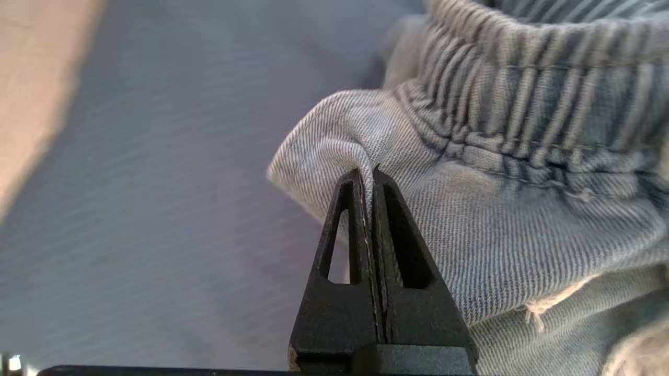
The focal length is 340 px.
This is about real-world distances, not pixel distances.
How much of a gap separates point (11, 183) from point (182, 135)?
4.17 inches

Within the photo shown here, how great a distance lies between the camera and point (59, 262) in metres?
0.211

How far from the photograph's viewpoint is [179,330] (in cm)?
22.3

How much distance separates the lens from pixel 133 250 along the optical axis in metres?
0.218

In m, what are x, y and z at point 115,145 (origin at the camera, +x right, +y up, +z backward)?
(-0.144, 0.031, -0.221)

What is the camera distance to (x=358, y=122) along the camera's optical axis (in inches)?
5.88

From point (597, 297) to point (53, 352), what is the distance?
1.022ft

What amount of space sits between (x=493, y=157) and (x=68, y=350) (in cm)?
27.8

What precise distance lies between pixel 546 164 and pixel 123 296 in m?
0.252

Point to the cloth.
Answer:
(523,219)

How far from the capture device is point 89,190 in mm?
216

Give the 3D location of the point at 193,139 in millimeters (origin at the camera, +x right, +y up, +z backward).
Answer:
(-97, 37, -232)

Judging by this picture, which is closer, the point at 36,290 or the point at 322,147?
the point at 322,147

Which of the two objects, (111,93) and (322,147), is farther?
(111,93)

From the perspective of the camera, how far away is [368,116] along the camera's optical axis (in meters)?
0.151

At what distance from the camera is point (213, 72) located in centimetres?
23.9

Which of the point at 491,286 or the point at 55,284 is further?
the point at 55,284

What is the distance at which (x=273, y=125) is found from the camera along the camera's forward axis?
242 mm
